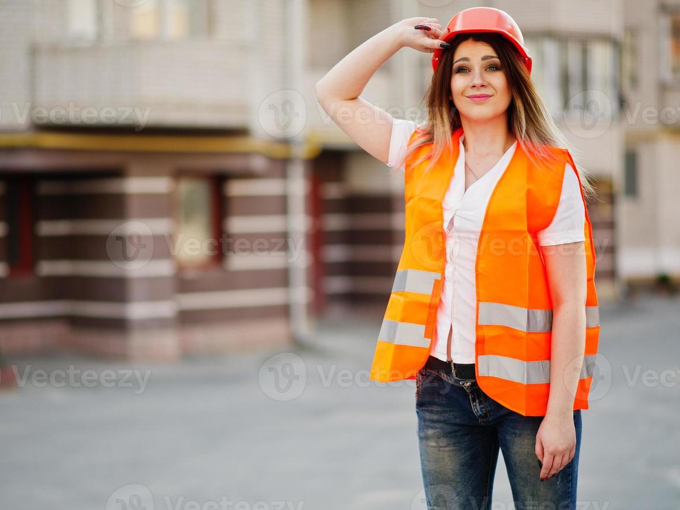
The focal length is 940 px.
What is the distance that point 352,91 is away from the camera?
3.31m

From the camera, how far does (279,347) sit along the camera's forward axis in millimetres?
15791

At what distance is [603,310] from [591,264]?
19158mm

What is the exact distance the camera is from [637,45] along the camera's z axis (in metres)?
26.0

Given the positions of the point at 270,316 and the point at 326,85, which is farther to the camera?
the point at 270,316

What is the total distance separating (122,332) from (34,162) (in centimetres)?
282

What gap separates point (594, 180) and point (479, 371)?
115 cm

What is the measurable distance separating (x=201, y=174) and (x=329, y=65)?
5.37 m

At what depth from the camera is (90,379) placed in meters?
12.8

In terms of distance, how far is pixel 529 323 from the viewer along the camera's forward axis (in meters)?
2.94

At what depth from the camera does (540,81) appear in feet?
69.9

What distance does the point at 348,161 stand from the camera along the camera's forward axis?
20119mm

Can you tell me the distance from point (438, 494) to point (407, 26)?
1.57 meters

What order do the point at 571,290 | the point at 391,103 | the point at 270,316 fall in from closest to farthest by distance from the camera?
the point at 571,290
the point at 270,316
the point at 391,103

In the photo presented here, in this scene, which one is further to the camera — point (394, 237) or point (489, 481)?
point (394, 237)

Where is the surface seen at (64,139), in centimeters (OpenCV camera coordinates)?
(-399, -168, 1354)

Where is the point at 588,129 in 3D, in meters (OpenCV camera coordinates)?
(5.68, -2.86, 21.54)

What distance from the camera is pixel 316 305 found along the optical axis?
65.5ft

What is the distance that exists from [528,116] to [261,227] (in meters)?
13.0

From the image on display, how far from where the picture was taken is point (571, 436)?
294 cm

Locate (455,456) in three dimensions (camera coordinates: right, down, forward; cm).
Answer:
(37, 65, 304)

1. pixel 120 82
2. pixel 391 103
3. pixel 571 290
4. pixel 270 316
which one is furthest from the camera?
pixel 391 103

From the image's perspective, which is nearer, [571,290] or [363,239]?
[571,290]
